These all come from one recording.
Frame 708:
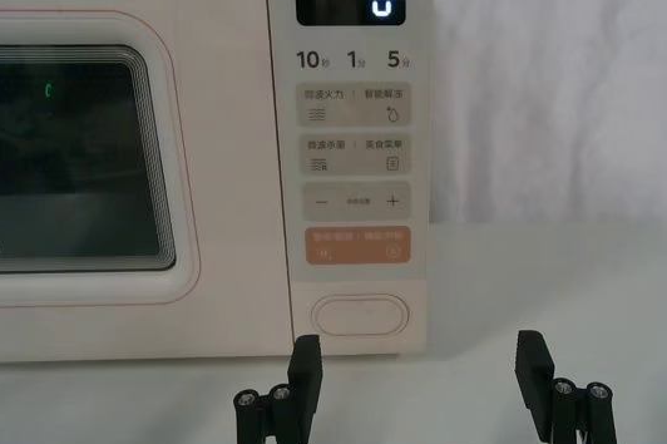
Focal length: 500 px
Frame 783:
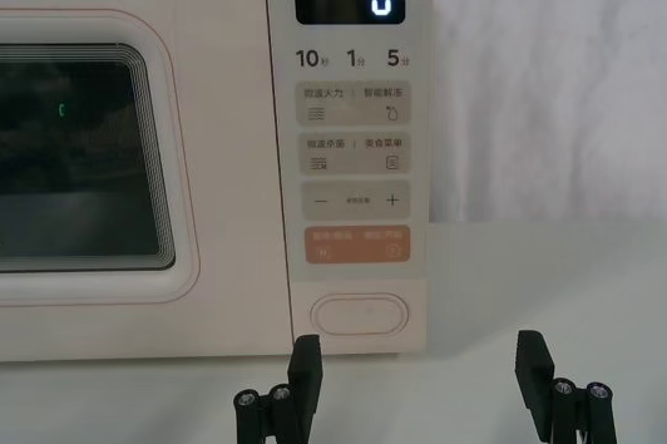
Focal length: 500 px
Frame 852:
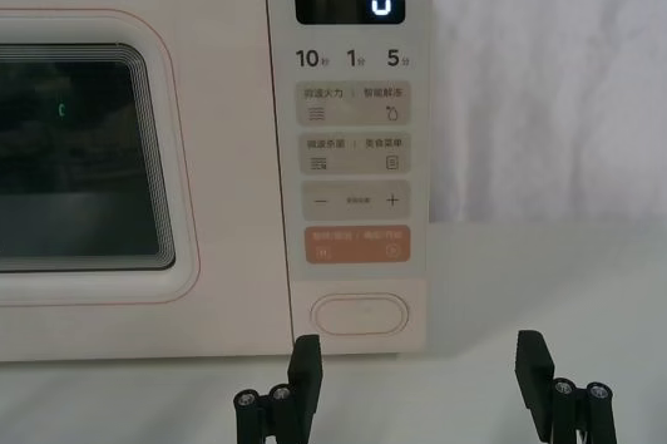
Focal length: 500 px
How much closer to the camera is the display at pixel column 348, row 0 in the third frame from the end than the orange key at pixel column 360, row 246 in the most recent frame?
4.2 cm

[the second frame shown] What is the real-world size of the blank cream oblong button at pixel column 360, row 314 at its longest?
~5.7 cm

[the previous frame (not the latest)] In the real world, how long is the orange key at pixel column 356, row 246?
~5.9 cm

